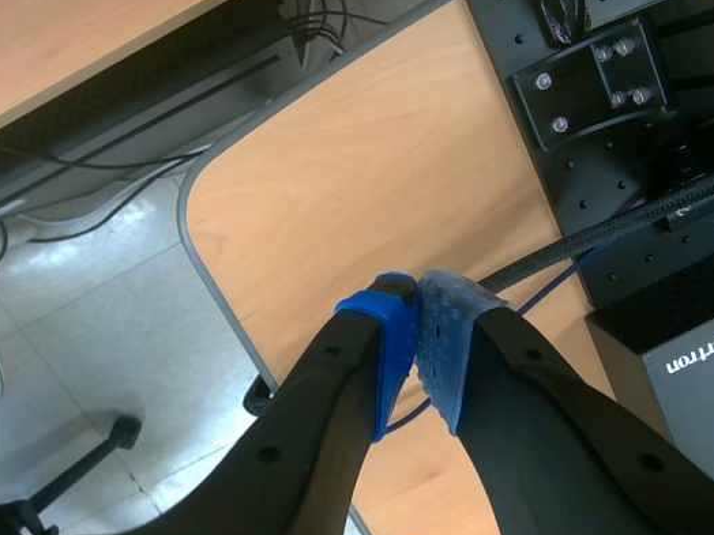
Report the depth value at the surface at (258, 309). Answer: 40.4 centimetres
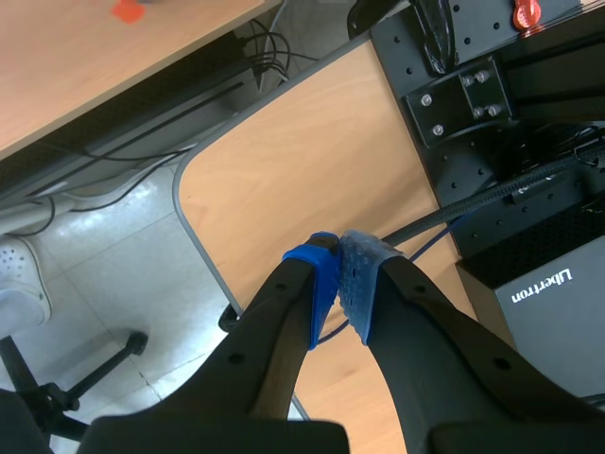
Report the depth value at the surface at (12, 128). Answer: 36.5 centimetres
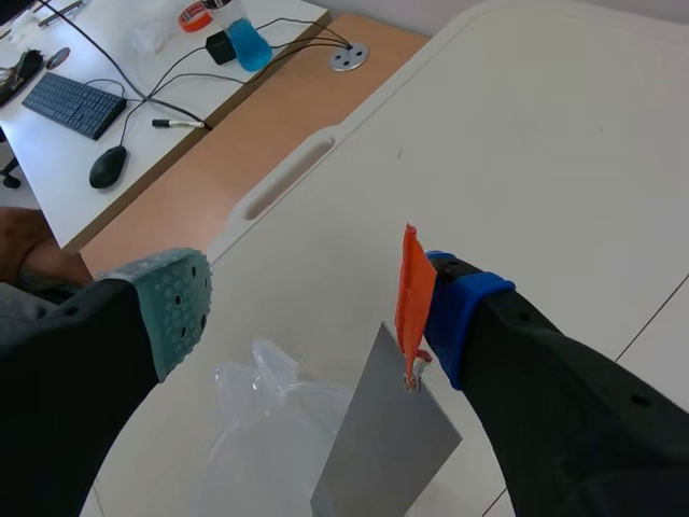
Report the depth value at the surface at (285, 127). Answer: 73.6 centimetres
